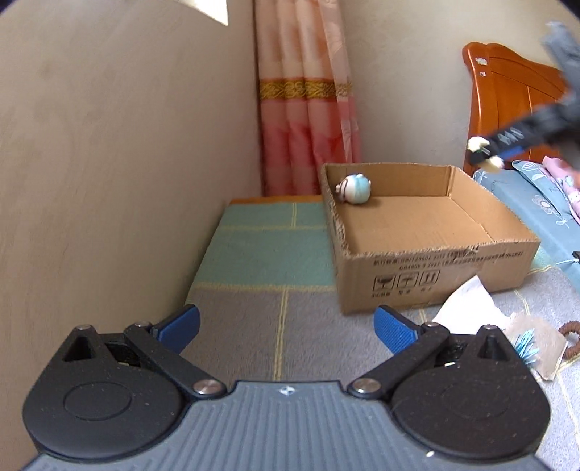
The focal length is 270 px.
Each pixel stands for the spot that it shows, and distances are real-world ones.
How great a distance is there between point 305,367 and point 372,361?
0.198ft

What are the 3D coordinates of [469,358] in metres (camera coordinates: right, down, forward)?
(0.057, 0.036, 0.064)

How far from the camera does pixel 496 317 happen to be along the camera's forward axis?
22.0 cm

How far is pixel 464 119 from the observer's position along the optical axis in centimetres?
101.4

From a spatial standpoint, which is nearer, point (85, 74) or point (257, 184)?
point (85, 74)

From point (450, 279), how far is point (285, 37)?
2.512 ft

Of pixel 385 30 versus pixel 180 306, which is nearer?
pixel 180 306

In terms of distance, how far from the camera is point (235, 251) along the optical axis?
36.1cm

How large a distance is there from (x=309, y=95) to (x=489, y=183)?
2.636ft

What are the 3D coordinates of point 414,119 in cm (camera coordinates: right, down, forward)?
(59.3, -57.6, 106.3)

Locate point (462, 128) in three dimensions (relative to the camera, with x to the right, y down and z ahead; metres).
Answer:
(0.871, -0.573, 1.043)

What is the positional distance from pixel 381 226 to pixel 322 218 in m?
0.094

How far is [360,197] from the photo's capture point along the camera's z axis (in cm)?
40.3

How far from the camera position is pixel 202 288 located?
306 mm

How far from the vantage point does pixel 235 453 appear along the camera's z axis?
0.127ft

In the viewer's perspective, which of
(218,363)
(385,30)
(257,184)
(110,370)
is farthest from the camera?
(385,30)

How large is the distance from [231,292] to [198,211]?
135 millimetres

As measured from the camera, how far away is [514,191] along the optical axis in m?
0.749

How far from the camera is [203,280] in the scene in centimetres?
31.8

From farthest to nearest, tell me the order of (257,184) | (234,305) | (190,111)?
(257,184) → (190,111) → (234,305)

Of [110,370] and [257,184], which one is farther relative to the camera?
[257,184]

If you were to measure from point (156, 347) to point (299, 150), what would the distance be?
0.792m

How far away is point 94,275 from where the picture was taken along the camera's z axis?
0.166 meters
